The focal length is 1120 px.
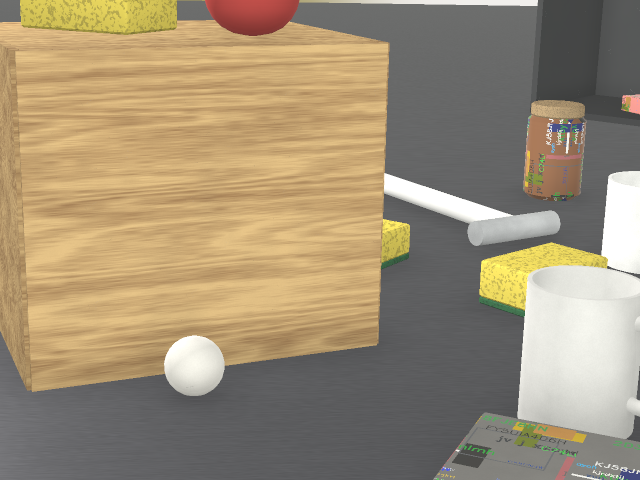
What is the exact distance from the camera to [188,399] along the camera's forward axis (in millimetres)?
796

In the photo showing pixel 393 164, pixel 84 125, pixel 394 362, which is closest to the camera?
pixel 84 125

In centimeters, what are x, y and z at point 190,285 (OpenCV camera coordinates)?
(-9.6, 3.4, 83.1)

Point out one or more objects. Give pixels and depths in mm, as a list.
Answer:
- ball [194,365]: 779 mm

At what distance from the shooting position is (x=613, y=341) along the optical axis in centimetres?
71.9

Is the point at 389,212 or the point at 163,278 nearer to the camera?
the point at 163,278

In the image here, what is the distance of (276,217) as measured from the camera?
84.5 centimetres

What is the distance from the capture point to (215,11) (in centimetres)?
86.4

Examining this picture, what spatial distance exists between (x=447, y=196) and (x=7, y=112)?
660 mm

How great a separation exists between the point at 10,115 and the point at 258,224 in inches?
7.71

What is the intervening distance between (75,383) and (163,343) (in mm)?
70

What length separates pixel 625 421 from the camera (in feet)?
2.44

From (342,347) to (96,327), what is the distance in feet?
0.66

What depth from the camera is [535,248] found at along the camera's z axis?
3.445 feet

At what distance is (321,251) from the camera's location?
0.87 meters

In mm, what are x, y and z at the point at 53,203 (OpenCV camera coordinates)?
(-184, -25, 775)

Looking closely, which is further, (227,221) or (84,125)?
(227,221)

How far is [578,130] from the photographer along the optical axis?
4.593 ft
